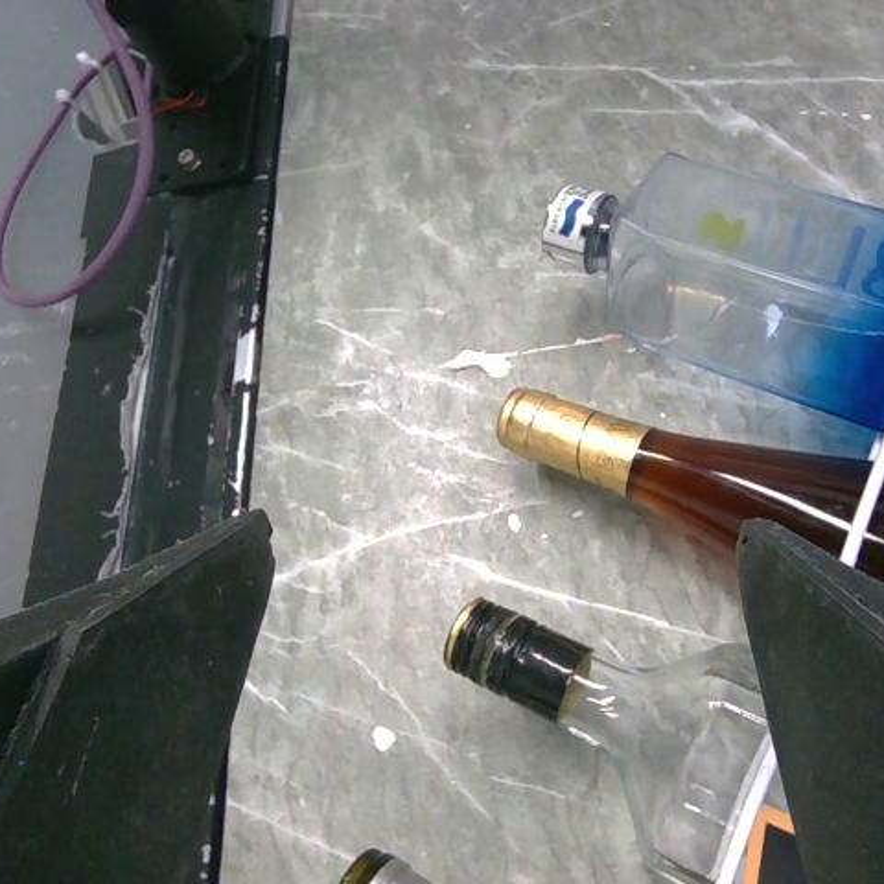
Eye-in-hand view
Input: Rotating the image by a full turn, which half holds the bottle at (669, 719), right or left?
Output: right
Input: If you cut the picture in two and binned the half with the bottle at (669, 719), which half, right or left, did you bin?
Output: right
